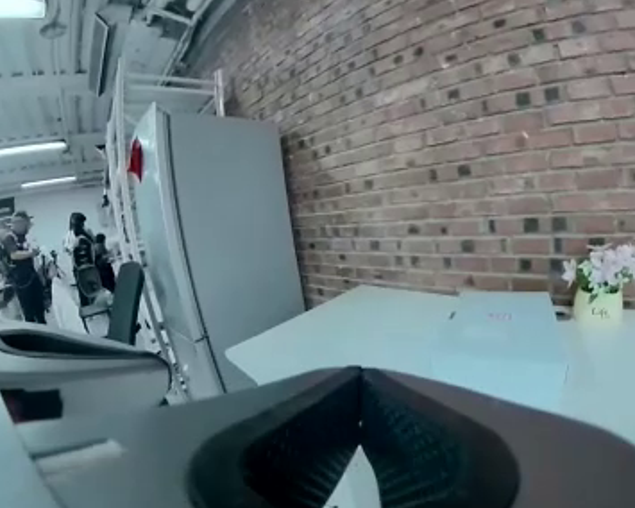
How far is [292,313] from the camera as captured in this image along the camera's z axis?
1.247 meters

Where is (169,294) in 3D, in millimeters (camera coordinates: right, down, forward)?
(-581, 159, 1016)

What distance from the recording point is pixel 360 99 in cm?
88.6

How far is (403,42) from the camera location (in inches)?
27.90

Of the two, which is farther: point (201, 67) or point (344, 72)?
point (201, 67)

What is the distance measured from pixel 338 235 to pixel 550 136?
824 millimetres

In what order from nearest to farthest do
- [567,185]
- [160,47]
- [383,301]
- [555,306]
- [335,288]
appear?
[567,185]
[555,306]
[383,301]
[335,288]
[160,47]

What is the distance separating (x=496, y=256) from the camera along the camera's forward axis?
679 mm

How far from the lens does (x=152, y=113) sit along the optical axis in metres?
0.797

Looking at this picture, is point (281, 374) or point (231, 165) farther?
point (231, 165)

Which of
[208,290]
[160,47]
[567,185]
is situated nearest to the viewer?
[567,185]

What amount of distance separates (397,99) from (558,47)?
0.507 meters

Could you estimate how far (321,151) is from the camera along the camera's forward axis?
1.085 meters

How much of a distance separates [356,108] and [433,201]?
45.5 cm

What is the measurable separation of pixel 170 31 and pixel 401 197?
2.118 meters

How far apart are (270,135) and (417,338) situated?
993 millimetres

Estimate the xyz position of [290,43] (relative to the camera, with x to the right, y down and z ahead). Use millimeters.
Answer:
(-157, -976, 1072)

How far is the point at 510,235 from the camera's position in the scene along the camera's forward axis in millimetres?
635

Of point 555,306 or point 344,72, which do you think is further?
point 344,72

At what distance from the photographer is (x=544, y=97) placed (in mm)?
477

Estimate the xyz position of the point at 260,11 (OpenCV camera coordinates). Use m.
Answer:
(-0.366, -1.321, 1.182)

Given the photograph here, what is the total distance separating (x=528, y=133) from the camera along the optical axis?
0.534 metres

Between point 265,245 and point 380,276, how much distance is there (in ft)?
1.599
